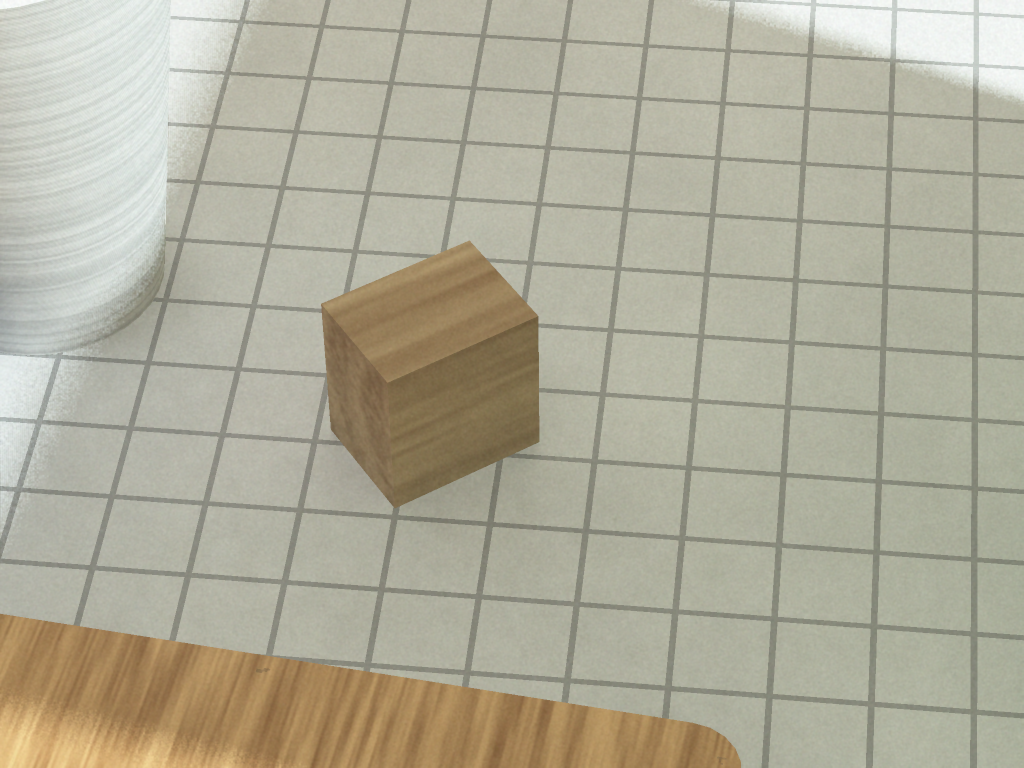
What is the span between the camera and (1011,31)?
0.712m

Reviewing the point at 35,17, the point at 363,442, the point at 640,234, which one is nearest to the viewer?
the point at 35,17

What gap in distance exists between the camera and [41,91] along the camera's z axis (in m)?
0.581

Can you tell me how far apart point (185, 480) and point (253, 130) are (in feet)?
0.355

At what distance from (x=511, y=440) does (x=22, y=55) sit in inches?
4.91

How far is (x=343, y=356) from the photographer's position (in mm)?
599

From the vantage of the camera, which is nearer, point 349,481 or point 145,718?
point 145,718

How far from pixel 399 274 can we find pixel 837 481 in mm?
97

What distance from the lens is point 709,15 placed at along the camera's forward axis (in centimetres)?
71.8

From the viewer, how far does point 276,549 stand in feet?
1.972

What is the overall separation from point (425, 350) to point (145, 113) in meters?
0.076

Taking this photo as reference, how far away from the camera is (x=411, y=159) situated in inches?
26.88

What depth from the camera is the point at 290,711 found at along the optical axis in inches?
22.52

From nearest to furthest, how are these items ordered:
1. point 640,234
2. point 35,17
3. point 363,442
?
point 35,17 → point 363,442 → point 640,234

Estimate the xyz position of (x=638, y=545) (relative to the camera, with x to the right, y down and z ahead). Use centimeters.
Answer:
(2.5, 3.2, 60.1)

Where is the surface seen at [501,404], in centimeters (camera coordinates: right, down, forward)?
(-0.2, 0.4, 60.6)

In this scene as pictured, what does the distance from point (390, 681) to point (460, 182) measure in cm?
14.3

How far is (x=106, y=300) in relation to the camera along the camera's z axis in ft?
2.081

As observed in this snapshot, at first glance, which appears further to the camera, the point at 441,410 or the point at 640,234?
the point at 640,234

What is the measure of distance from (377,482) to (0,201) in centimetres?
9.3

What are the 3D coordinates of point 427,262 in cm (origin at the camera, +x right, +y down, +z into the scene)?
(-1.7, -2.4, 60.7)

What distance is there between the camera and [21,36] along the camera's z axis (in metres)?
0.569
